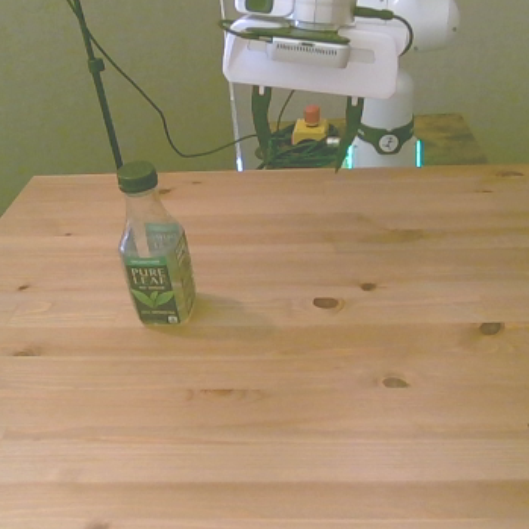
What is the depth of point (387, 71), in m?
0.663
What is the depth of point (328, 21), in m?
0.628
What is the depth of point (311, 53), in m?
0.667
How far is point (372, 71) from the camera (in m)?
0.666
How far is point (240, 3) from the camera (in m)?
0.638
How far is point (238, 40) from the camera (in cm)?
66.8
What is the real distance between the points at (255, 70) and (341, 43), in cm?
10.2
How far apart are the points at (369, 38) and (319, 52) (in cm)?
5.7
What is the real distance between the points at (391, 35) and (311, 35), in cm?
8.7
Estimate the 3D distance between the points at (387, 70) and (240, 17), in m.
0.170
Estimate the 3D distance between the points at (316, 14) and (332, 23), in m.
0.021
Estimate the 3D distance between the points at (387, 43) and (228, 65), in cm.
18.0
